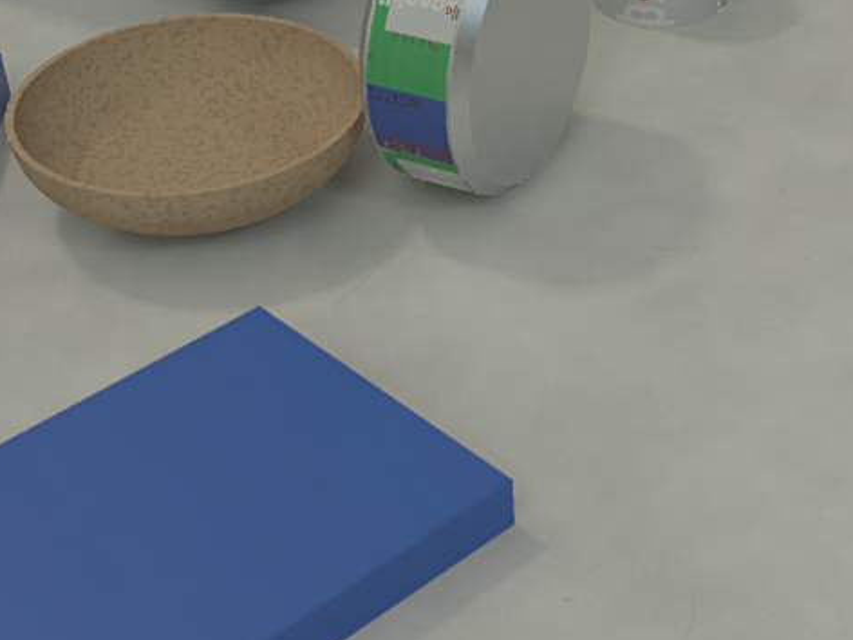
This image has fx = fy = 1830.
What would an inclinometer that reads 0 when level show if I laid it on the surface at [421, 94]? 82°
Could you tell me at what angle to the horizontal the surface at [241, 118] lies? 0°
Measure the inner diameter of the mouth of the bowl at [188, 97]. 10cm
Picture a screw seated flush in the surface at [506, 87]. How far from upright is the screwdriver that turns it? 90°
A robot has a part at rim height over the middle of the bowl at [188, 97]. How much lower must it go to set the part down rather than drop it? 2cm
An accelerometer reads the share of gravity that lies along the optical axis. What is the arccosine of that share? 53°
